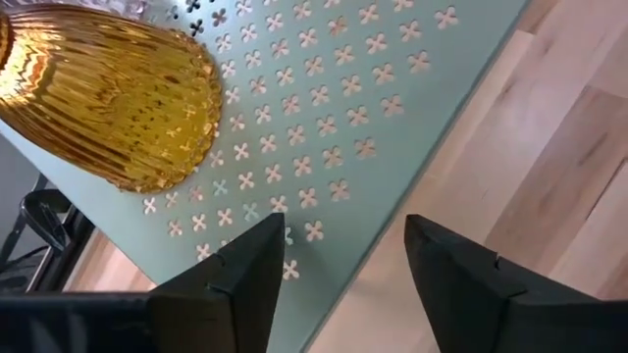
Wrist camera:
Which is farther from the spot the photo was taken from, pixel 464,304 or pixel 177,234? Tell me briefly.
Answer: Pixel 177,234 is deeper.
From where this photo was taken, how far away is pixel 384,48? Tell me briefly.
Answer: Maybe 106mm.
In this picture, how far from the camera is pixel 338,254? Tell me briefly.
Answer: I'd estimate 104mm.
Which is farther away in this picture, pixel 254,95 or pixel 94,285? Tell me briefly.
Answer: Pixel 94,285, I'd say.
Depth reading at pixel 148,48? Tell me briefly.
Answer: 106mm, roughly.
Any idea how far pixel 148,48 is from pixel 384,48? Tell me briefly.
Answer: Somewhere around 79mm.
